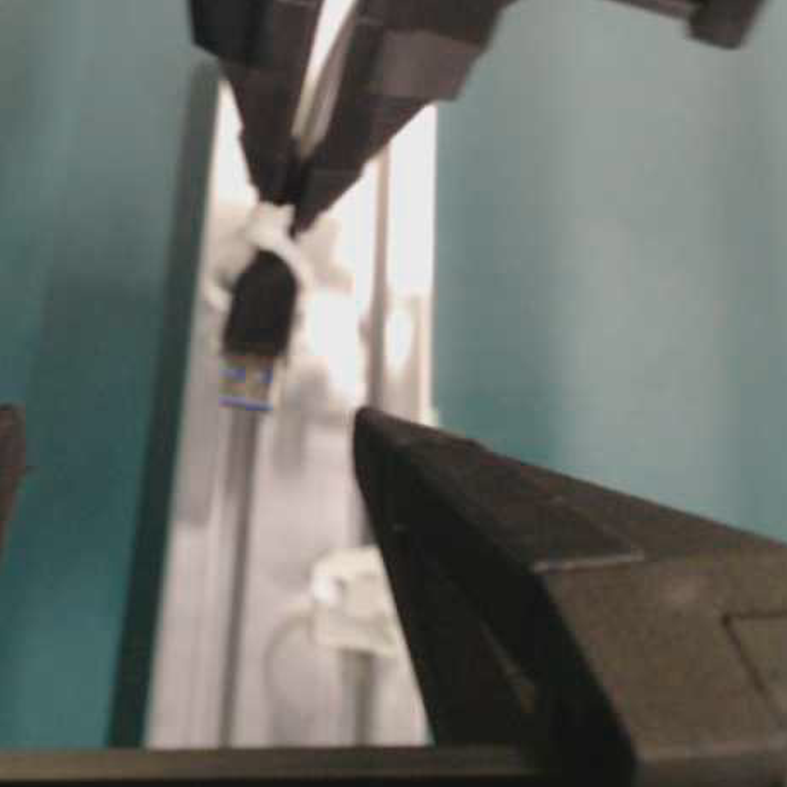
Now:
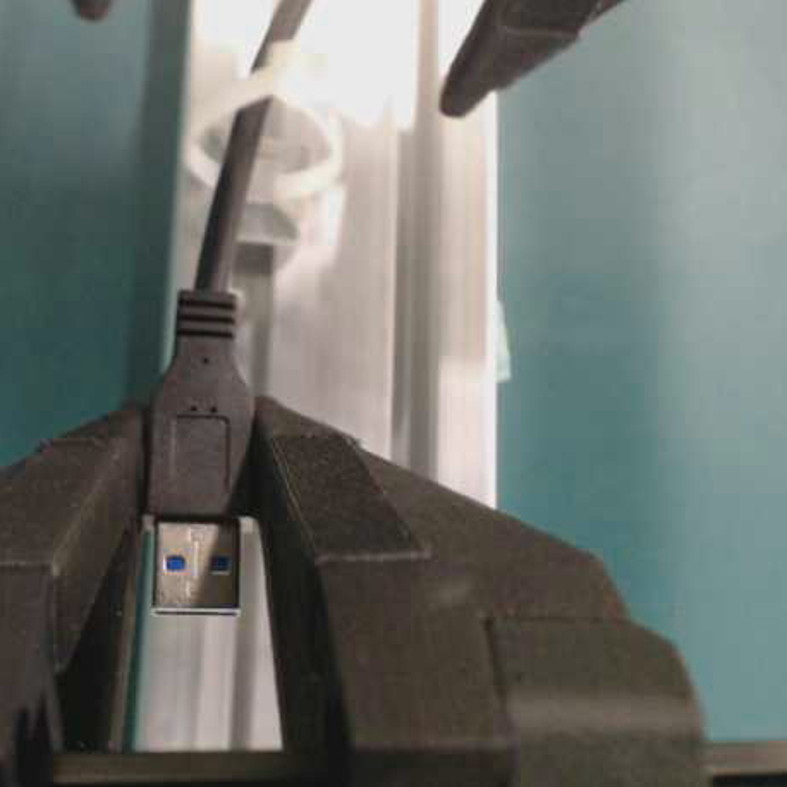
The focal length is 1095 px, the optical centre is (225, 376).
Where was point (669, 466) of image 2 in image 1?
hidden
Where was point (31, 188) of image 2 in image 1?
[81, 308]
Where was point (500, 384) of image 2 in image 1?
hidden
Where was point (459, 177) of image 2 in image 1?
[404, 310]
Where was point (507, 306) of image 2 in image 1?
[442, 410]
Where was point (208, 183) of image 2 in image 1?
[220, 308]
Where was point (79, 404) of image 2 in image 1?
[111, 472]
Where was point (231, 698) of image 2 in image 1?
[223, 685]
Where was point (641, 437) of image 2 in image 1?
hidden
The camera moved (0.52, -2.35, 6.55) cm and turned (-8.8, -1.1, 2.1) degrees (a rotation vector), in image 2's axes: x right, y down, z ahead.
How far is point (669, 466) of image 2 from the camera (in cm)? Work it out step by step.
Same point in image 1: hidden, so can't triangulate
Depth ≈ 21.6 cm
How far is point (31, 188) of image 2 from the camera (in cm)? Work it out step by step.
Same point in image 1: (81, 308)
Lens distortion: small
Without the rotation = (81, 308) rotated by (8.8, 1.1, -2.1) degrees = (94, 142)
Disparity in x = 94 - 31 = 63 px
Pixels from centre = 94 - 225 = -131 px
Depth = (focal length · move right - pixels from centre · move ahead) / disparity = (1095 · 0.52 - (-131) · 6.55) / 63 = (569.4 - (-858.05)) / 63 = 1427.45 / 63 = 22.7 cm
